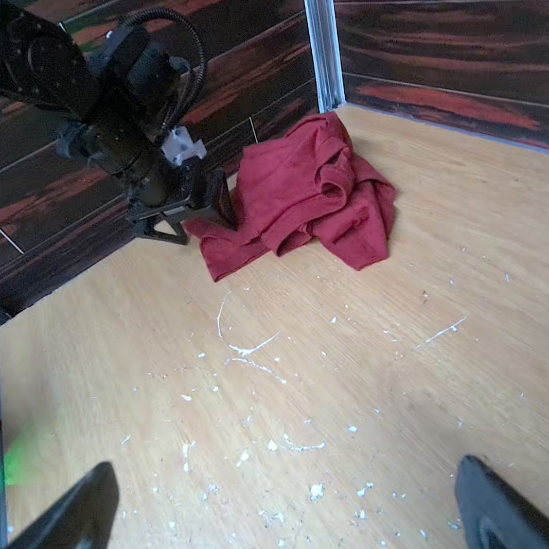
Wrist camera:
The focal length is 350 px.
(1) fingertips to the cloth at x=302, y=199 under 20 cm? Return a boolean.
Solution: false
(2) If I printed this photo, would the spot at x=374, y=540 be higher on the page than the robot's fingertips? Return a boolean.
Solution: false
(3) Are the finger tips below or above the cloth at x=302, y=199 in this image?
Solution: below
